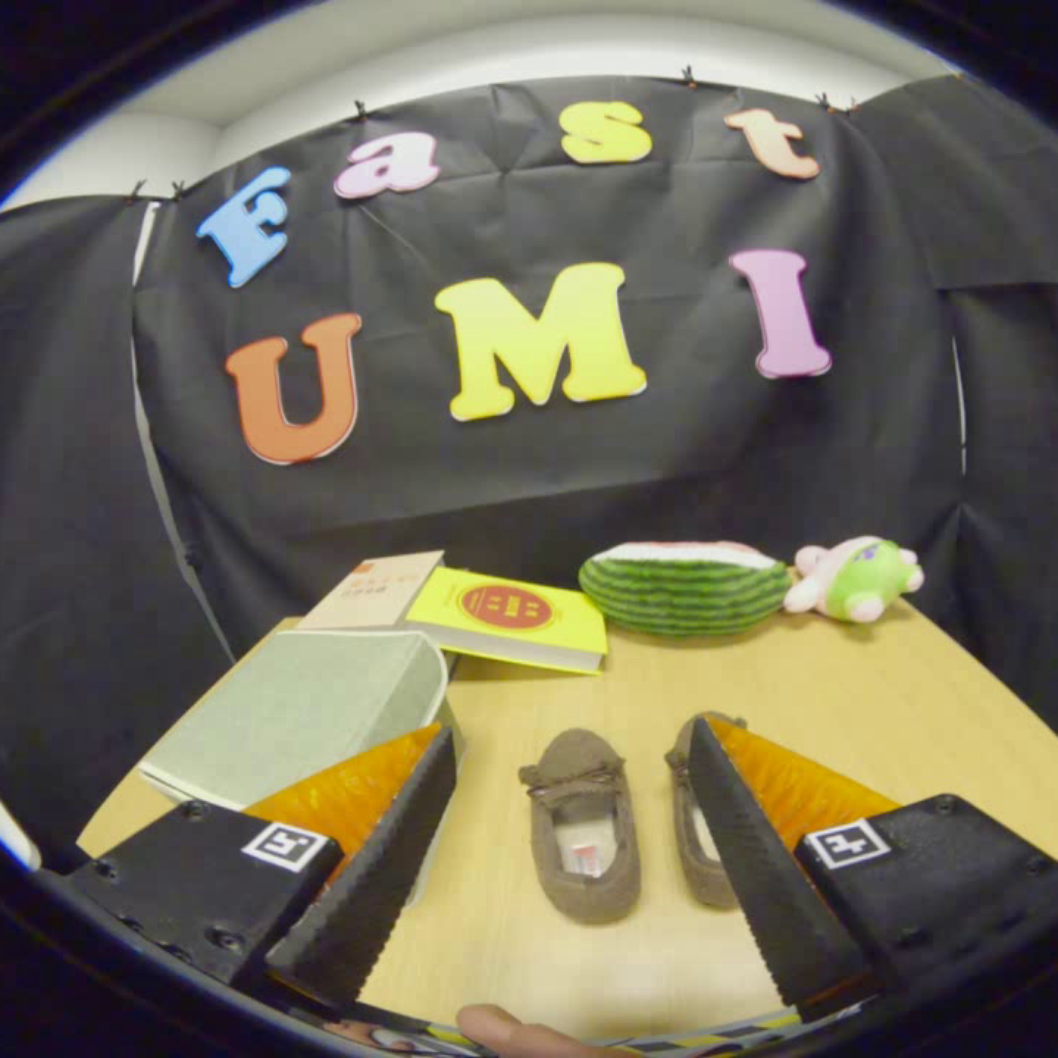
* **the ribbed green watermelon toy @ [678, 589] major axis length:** 11.6 in
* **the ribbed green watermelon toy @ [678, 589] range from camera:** 24.3 in
